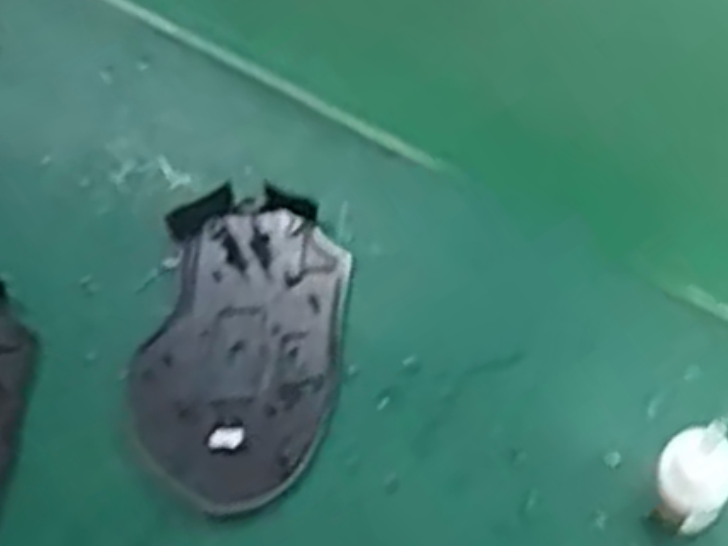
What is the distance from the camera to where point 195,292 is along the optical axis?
0.467m

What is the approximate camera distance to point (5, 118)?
1.717 ft

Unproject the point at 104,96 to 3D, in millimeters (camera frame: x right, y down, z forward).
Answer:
(-107, -75, 513)

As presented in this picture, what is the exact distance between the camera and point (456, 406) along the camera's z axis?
0.445m

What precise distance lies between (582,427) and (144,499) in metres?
0.156

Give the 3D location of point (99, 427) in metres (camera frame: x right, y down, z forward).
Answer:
(-0.092, 0.053, 0.454)

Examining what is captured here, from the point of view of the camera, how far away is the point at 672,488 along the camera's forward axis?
37.1cm

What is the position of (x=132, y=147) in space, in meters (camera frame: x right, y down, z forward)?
(-0.093, -0.053, 0.501)

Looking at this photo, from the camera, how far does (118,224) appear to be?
0.490 metres

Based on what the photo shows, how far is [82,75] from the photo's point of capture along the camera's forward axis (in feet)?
1.704

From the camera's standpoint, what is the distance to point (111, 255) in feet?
1.576

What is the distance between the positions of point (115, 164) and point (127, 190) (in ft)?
0.041

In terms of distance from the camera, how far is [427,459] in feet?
1.434

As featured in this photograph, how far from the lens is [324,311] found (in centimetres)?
45.8
